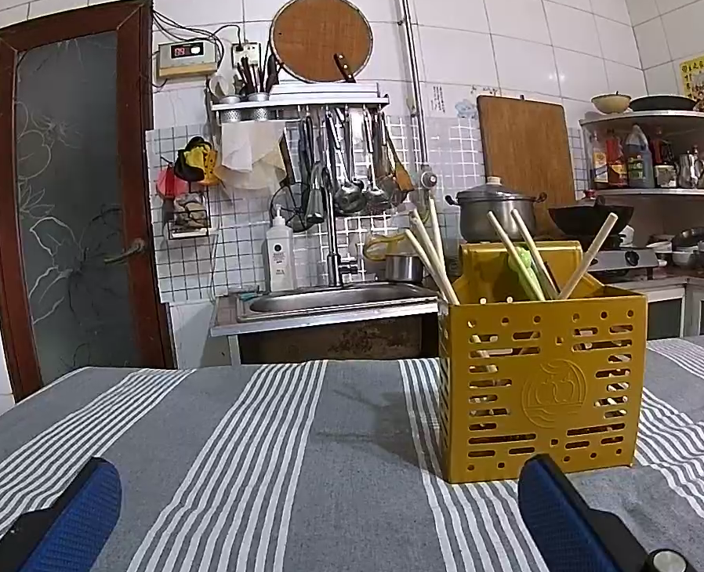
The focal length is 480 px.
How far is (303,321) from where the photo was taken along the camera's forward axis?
105.9cm

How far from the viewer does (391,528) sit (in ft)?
0.874

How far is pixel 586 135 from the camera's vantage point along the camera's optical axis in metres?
1.908

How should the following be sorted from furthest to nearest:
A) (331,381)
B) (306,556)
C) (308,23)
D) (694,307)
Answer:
(308,23)
(694,307)
(331,381)
(306,556)

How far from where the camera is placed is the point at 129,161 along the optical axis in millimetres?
1479

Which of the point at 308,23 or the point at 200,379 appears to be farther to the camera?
the point at 308,23

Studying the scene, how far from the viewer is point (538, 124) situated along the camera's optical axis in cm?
181.2

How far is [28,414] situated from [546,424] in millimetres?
505

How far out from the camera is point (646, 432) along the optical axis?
35.0 centimetres

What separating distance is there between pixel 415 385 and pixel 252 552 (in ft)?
1.025

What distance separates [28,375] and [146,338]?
1.624 ft

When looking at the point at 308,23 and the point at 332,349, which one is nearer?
the point at 332,349

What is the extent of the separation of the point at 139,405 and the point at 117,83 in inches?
55.13

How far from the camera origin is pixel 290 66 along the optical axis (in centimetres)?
156.4

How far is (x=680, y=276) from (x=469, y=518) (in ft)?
5.109

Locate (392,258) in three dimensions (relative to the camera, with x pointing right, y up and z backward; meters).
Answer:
(0.134, 0.093, -1.608)

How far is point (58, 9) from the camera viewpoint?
52.93 inches

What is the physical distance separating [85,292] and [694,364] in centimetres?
168.4

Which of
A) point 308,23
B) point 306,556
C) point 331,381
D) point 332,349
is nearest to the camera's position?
point 306,556

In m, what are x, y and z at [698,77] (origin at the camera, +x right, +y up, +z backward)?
(1.612, 0.996, -1.664)

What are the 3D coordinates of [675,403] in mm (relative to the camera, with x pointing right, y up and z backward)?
(327, -108, -396)

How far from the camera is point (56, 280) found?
1.465 meters

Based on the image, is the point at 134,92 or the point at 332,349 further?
the point at 134,92
